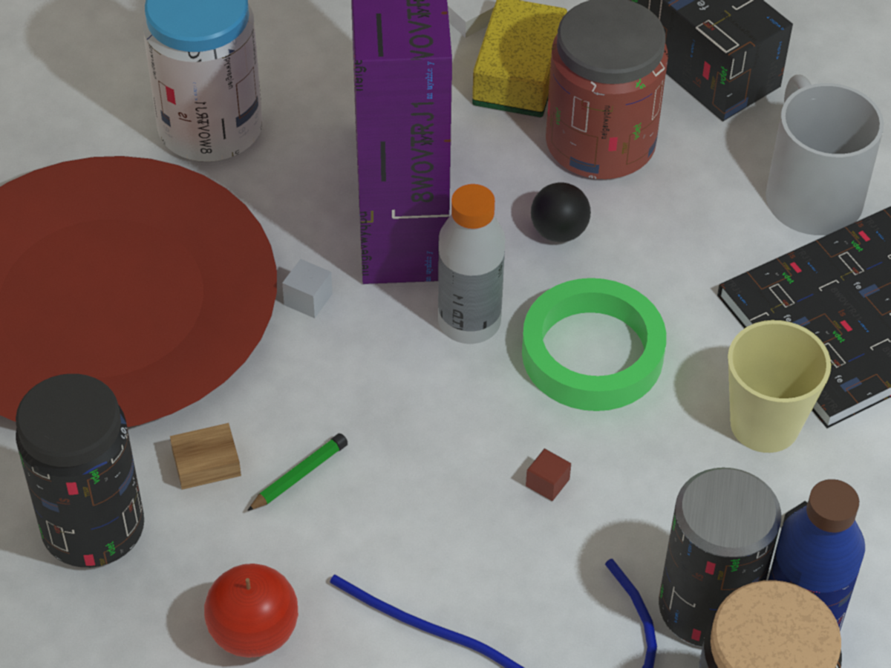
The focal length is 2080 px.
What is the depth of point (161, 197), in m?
1.592
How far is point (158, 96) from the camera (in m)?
1.588
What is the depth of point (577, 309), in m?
1.536
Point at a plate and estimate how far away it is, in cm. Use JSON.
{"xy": [129, 282], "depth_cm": 154.9}
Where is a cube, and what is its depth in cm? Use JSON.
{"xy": [548, 474], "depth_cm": 142.6}
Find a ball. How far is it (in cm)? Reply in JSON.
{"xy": [560, 212], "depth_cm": 154.8}
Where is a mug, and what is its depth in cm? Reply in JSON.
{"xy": [816, 177], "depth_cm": 154.0}
